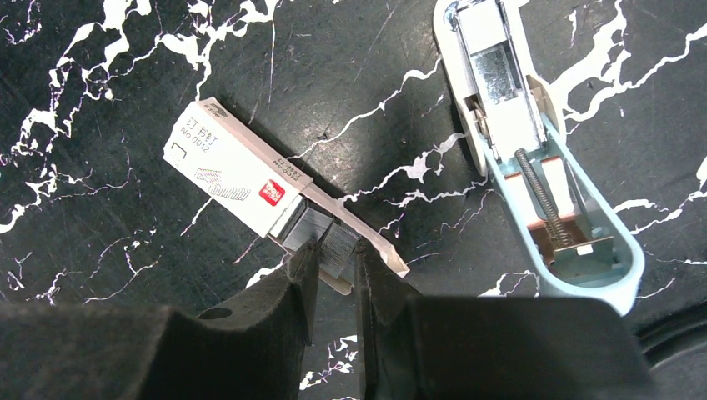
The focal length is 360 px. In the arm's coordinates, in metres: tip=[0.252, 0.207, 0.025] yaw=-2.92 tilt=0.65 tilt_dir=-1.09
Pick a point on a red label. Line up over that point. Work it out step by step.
Red label: pixel (271, 192)
Where the gripper would land: (337, 243)
Error right in the picture ~ -0.023 m
Error up in the picture ~ 0.024 m
Picture right, in the arm's axes = (cos(yaw), sin(yaw)) = (cos(-2.92), sin(-2.92)) = (-0.976, -0.220)
Picture up, in the arm's axes = (-sin(yaw), cos(yaw)) = (0.220, -0.976)
Move = error right * picture right + error up * picture up = -0.023 * (-0.976, -0.220) + 0.024 * (0.220, -0.976) = (0.028, -0.018) m
Target = tip + move = (0.252, 0.207) + (0.028, -0.018) = (0.280, 0.189) m
Length of the move = sqrt(0.028**2 + (-0.018)**2) = 0.033 m
Lined up before moving (within 0.02 m)? 0.033 >= 0.02, so no
